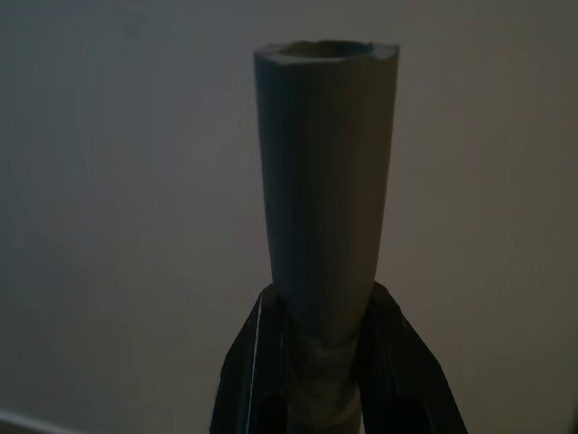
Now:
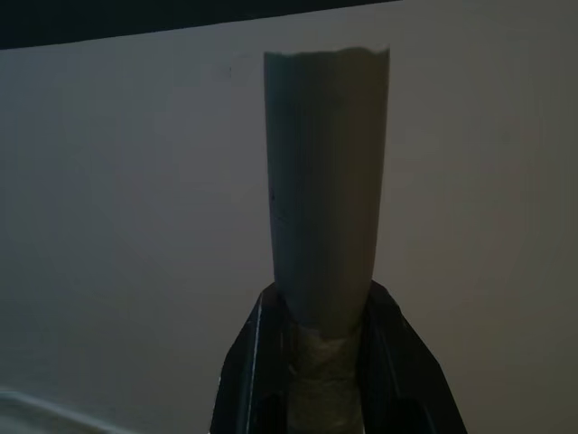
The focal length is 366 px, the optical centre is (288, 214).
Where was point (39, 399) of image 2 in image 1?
out of view
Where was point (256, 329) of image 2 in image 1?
on the gripper
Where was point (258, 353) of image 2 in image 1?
on the gripper
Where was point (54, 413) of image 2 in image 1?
out of view
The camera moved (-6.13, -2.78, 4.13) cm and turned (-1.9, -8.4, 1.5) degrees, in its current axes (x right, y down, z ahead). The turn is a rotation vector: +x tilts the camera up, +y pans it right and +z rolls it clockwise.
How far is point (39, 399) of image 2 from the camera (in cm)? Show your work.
In image 1: out of view, so can't triangulate
Estimated depth: about 89.2 cm
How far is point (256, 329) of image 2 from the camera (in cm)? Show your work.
In image 1: it moves with the camera, so can't triangulate
Estimated depth: about 7.5 cm
